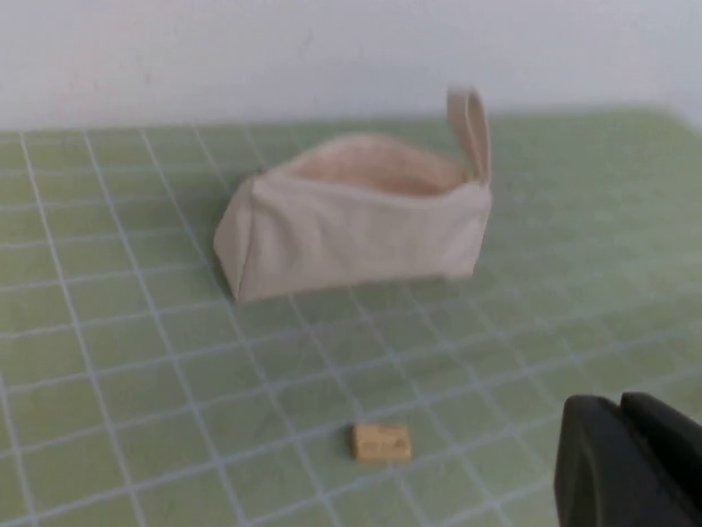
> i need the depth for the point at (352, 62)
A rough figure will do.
69cm
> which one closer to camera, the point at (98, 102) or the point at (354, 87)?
the point at (98, 102)
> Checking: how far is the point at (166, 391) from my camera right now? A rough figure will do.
40cm
